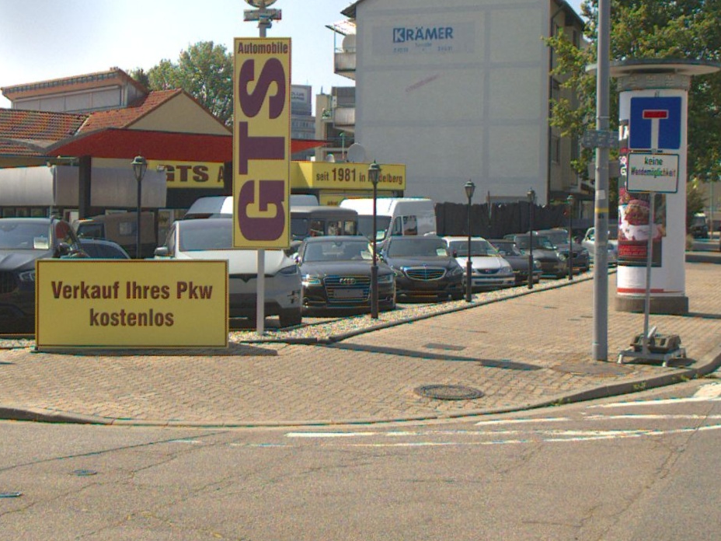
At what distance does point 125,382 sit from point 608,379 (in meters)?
5.10

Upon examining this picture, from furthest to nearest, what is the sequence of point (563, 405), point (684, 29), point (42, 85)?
point (42, 85) → point (684, 29) → point (563, 405)

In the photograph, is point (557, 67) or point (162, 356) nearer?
point (162, 356)

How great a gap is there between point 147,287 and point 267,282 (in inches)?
65.5

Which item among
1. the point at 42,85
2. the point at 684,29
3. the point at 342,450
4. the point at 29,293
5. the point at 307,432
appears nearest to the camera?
the point at 342,450

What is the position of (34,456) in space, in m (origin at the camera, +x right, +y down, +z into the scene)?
(-2.38, 1.30, 9.05)

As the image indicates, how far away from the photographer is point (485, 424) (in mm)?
11207

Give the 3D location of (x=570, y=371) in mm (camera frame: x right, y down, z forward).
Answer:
(2306, 1050, 14129)

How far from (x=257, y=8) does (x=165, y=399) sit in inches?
226

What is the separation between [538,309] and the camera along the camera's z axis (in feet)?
74.3

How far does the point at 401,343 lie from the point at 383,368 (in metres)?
1.71

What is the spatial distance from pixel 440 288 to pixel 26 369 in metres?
15.2

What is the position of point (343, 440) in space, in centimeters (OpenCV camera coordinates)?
(-15, 131, 1021)

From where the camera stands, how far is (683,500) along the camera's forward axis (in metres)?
7.70

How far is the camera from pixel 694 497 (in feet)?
25.3

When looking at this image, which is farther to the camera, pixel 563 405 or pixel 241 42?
pixel 241 42

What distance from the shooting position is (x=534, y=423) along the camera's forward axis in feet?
36.7

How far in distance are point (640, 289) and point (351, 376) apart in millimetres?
10896

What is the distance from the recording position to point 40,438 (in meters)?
10.1

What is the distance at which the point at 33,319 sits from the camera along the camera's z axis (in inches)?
698

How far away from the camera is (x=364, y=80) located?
66.0m

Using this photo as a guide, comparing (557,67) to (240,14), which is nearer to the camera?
(240,14)

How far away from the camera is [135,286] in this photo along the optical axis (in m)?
15.3
